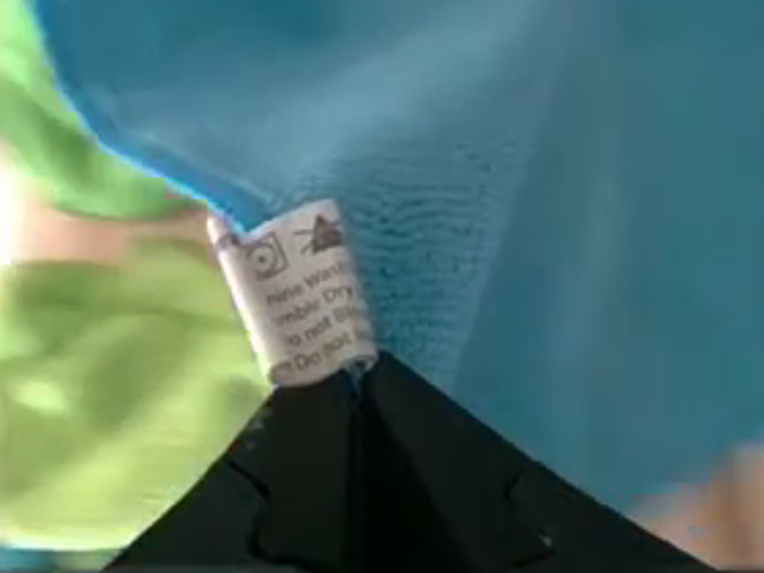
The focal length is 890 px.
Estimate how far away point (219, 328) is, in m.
0.371
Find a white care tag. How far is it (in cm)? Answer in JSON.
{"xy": [287, 263], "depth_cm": 10.1}
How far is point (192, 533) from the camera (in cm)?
6.2
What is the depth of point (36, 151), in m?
0.437
